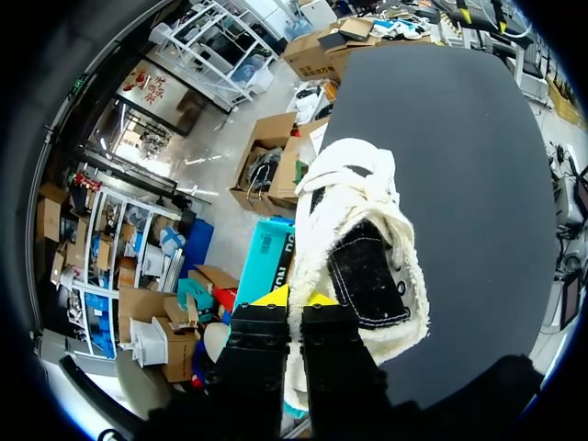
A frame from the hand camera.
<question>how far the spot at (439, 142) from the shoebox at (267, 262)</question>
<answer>48.0 cm</answer>
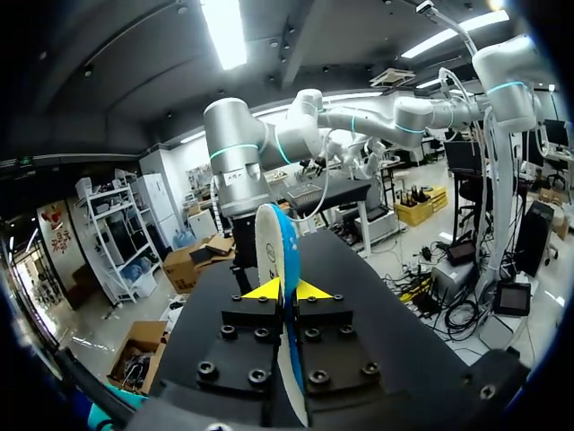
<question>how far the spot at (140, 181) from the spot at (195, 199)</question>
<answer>166.2 cm</answer>
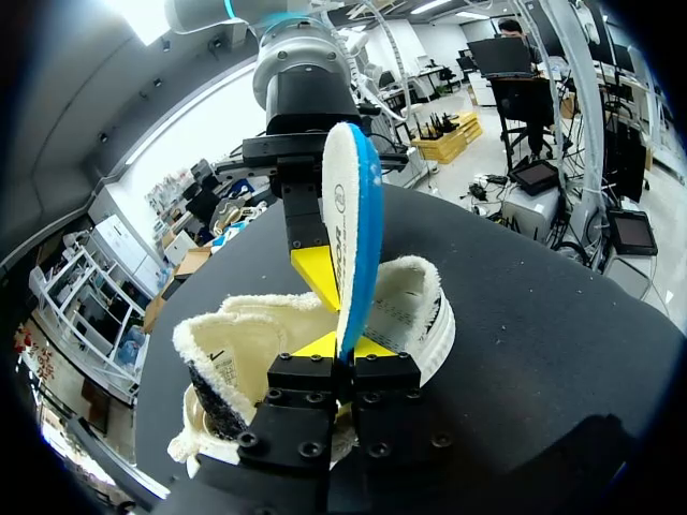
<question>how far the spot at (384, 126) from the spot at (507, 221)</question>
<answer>132.9 cm</answer>
